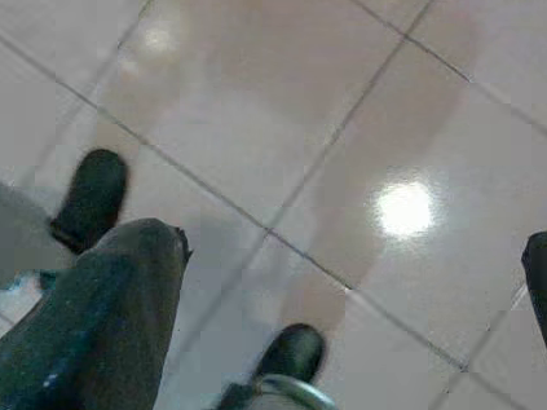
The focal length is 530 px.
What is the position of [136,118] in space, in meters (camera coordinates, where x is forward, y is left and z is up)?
(0.649, 0.165, 0.105)

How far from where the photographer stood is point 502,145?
23.92 inches

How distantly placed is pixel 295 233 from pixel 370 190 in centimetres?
10.3

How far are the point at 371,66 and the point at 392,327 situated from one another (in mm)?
312

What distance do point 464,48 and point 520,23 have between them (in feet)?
0.240

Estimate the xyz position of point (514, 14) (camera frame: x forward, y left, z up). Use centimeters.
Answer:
(61.7, -28.9, 22.8)

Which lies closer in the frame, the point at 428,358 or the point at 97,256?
the point at 97,256

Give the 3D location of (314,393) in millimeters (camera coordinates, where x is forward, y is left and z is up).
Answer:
(334, -27, -122)

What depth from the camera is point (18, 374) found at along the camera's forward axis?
5.8 centimetres

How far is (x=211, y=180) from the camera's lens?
0.636 meters

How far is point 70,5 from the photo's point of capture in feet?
2.195

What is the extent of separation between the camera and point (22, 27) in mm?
674

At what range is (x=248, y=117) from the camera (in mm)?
636

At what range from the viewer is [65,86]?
2.205ft

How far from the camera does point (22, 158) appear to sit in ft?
2.191

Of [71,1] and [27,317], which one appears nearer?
[27,317]

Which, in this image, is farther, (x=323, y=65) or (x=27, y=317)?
(x=323, y=65)

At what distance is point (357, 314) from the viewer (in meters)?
0.614

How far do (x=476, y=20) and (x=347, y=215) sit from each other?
281mm

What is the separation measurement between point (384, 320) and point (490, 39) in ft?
1.175

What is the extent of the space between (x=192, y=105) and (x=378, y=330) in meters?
0.350
